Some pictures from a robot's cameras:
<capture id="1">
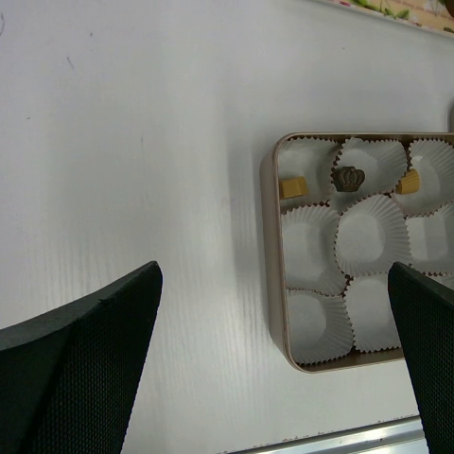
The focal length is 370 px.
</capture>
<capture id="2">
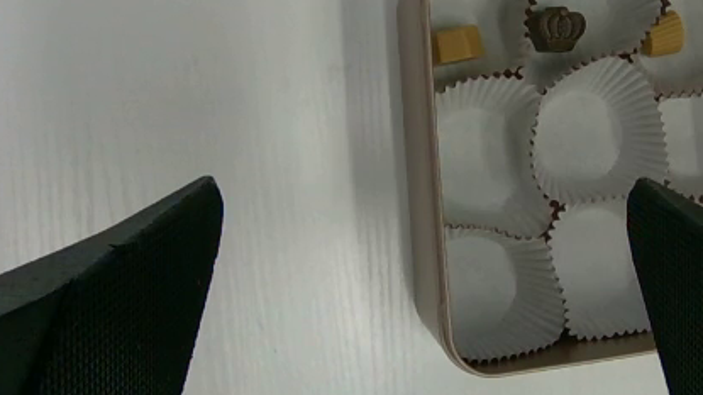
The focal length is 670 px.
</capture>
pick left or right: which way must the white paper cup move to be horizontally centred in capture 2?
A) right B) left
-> B)
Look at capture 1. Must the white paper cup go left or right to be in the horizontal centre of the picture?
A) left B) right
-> A)
